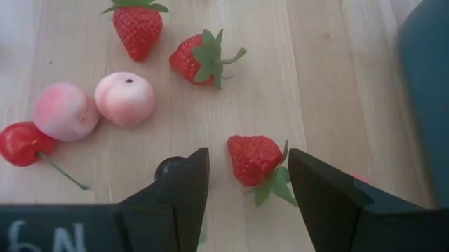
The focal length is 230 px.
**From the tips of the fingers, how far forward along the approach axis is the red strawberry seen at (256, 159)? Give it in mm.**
19 millimetres.

